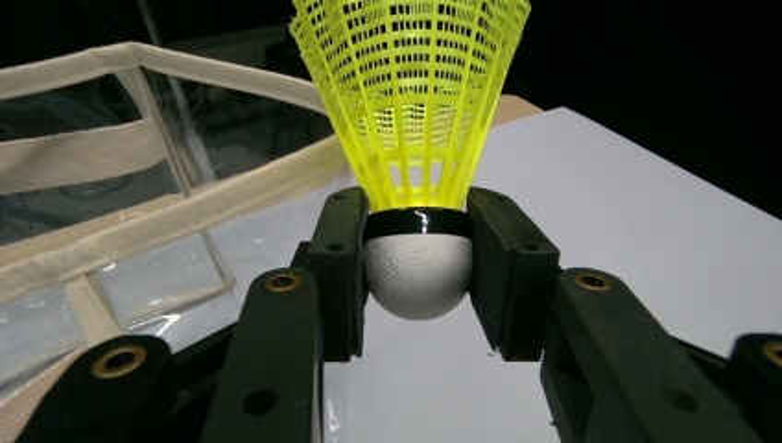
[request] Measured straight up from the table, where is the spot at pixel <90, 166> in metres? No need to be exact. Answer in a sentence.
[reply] It's 0.15 m up.
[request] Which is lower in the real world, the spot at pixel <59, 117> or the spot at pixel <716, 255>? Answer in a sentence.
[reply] It's the spot at pixel <716, 255>.
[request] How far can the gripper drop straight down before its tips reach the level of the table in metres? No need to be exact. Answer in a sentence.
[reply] I'd estimate 0.19 m.
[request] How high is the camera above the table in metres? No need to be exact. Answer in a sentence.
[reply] It's 0.27 m up.
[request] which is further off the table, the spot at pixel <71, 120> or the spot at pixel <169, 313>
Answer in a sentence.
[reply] It's the spot at pixel <71, 120>.
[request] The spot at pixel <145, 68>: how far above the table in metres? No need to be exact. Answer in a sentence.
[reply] It's 0.19 m up.
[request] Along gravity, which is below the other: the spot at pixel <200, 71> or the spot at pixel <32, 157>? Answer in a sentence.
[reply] The spot at pixel <32, 157> is lower.
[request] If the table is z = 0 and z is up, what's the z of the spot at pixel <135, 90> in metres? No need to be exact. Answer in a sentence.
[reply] It's 0.18 m up.
